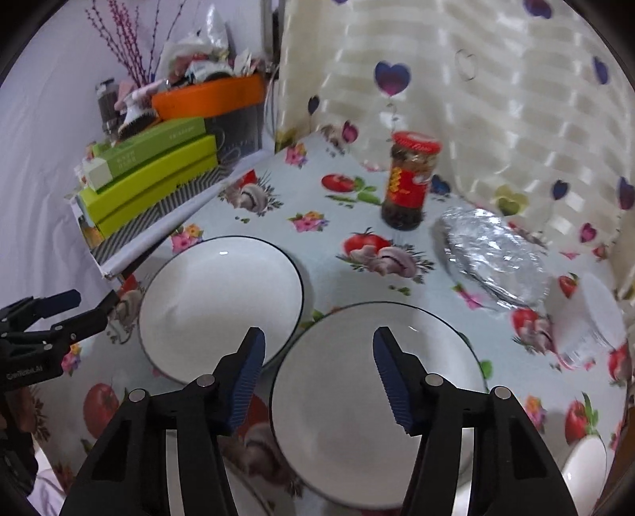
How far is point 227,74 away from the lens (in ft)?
1.16

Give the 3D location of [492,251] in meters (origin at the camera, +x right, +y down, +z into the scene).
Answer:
(0.268, -0.028, 0.303)

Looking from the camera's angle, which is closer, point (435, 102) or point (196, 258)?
point (196, 258)

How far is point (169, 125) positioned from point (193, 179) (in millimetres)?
126

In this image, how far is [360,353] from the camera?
0.21 m

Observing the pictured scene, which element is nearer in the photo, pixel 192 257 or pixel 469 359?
pixel 469 359

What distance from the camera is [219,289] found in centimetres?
25.7

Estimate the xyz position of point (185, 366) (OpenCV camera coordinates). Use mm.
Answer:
(-120, 89, 187)

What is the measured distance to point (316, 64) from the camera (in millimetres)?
339

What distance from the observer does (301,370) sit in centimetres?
18.3

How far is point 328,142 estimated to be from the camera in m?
0.47

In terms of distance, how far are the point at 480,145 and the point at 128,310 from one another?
584 mm

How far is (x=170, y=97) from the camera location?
0.36 m

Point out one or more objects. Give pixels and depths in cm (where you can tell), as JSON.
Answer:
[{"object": "overturned clear cup", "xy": [587, 322]}, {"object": "red-lidded sauce jar", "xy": [409, 183], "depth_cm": 28.5}, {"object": "foil-covered dish", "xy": [492, 258], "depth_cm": 29.6}]

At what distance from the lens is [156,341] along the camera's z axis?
0.20 metres

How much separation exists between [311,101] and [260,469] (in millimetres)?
566

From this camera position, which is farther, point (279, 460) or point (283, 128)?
point (283, 128)

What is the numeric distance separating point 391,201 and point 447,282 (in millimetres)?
135
